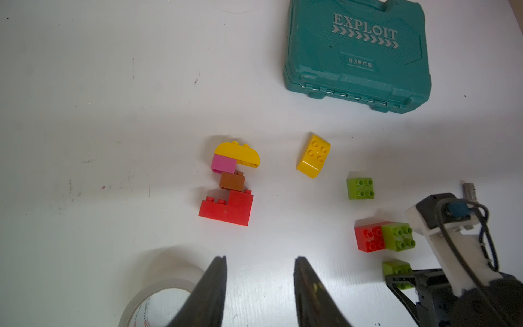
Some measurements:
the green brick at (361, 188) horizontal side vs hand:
right
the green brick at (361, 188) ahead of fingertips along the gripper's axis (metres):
0.17
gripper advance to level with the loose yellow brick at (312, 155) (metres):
0.19
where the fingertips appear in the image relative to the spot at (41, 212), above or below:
below
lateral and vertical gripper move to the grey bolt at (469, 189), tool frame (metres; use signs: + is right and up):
(0.37, -0.10)
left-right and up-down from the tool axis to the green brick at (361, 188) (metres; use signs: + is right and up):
(0.16, -0.07)
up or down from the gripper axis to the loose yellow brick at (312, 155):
down
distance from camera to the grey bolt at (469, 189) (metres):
0.32
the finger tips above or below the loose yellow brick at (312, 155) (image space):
below
